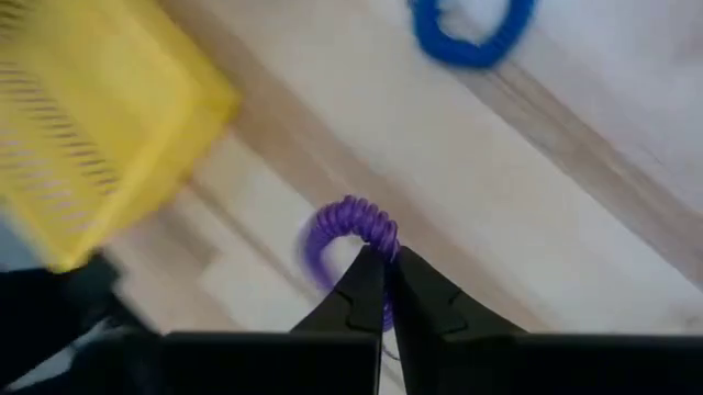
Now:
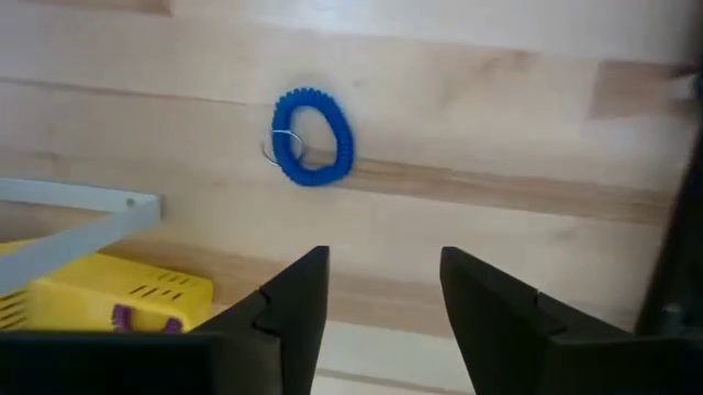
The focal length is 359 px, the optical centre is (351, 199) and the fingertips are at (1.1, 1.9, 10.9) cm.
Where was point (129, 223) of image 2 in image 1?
out of view
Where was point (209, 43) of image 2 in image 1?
out of view
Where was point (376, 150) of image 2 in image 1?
[540, 65]
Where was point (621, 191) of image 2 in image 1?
out of view
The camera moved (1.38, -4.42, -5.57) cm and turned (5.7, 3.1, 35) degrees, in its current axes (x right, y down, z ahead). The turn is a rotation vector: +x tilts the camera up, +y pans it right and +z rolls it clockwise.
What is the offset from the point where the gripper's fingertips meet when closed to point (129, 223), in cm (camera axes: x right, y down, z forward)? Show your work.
In image 1: out of view, so can't triangulate
Depth ≈ 20.0 cm
Right of the camera = (x - centre x) × depth / focal length = (129 - 351) × 20.0 / 359 = -12.4 cm
Down from the camera = (y - centre y) × depth / focal length = (223 - 199) × 20.0 / 359 = 1.3 cm
Offset = (right, down, depth) - fingertips = (-12.4, 1.3, 20.0) - (1.1, 1.9, 10.9) = (-13.5, -0.6, 9.1) cm
Is that point where the fingertips would close? no
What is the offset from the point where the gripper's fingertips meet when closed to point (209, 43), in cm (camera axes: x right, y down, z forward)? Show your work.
In image 1: out of view, so can't triangulate
Depth ≈ 20.3 cm
Right of the camera = (x - centre x) × depth / focal length = (209 - 351) × 20.3 / 359 = -8.0 cm
Down from the camera = (y - centre y) × depth / focal length = (43 - 199) × 20.3 / 359 = -8.8 cm
Offset = (right, down, depth) - fingertips = (-8.0, -8.8, 20.3) - (1.1, 1.9, 10.9) = (-9.1, -10.7, 9.4) cm
Is that point where the fingertips would close? no
